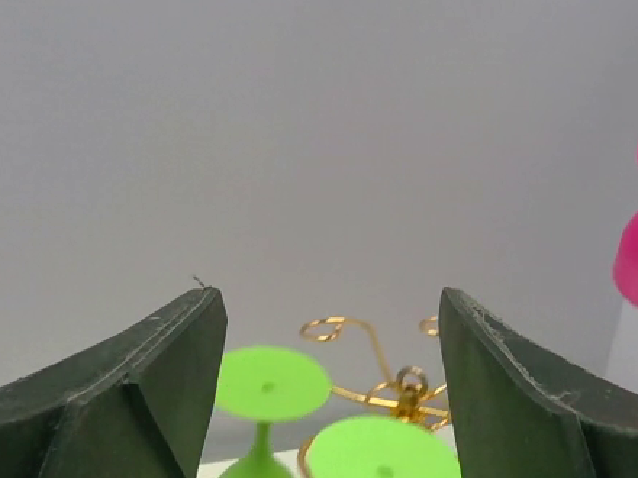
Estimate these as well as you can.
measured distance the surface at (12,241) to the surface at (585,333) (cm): 92
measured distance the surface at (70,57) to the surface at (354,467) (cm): 52
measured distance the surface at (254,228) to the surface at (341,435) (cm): 46
